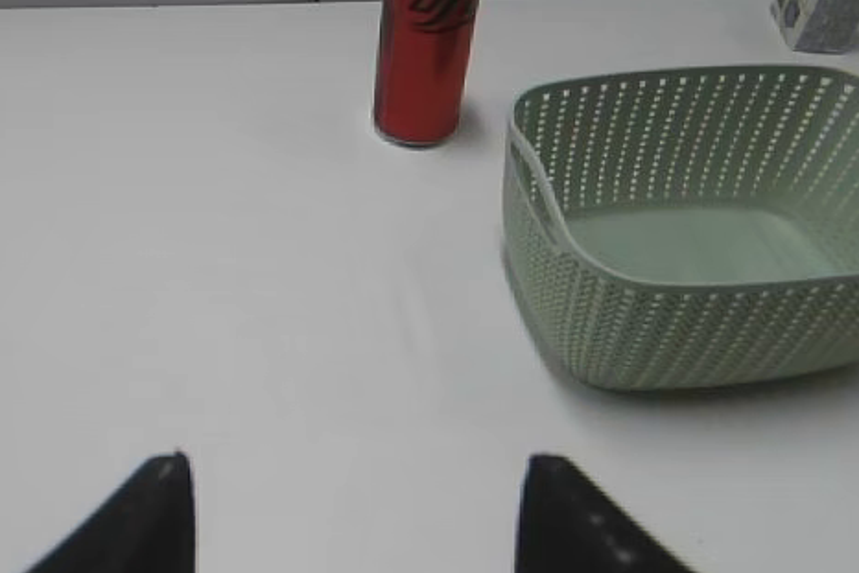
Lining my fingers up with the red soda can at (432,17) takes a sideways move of 1.9 in to the right.
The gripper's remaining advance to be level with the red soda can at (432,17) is 16.2 in.
